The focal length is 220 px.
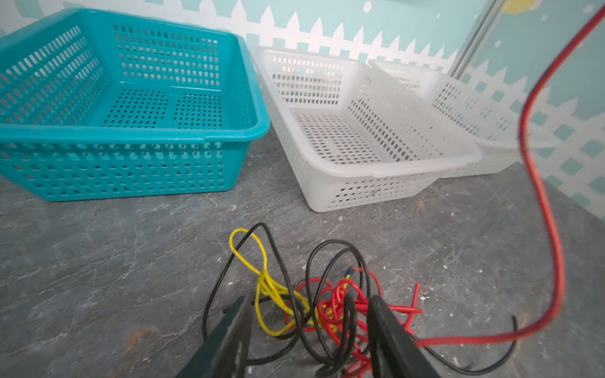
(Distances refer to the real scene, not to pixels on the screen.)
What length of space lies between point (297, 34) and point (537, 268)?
23.81 inches

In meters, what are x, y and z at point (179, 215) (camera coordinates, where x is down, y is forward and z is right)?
(0.028, 0.261, -0.141)

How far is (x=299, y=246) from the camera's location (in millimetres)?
264

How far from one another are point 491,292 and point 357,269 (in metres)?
0.178

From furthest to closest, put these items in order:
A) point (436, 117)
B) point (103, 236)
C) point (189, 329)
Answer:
point (436, 117) → point (103, 236) → point (189, 329)

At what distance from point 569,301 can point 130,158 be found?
1.773 ft

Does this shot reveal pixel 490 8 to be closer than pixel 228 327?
No

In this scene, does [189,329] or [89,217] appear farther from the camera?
[89,217]

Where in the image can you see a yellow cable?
(265, 283)

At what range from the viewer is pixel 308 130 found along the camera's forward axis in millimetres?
439

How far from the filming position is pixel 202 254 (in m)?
0.236

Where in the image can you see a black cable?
[350, 321]

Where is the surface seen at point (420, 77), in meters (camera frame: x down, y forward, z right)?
(-0.292, 0.607, 0.332)

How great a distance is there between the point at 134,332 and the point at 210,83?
0.423 meters

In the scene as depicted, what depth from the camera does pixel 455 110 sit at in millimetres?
568

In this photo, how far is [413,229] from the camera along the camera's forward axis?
1.047 ft

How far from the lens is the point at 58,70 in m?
0.293

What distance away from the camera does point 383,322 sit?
0.243 feet

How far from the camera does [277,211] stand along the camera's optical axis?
0.960 ft
